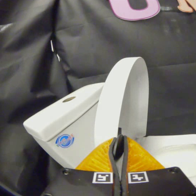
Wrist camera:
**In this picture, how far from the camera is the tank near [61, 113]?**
Around 10.5 in.

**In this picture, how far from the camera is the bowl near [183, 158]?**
Around 11.9 in.

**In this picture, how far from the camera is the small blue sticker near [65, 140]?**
Around 9.9 in.

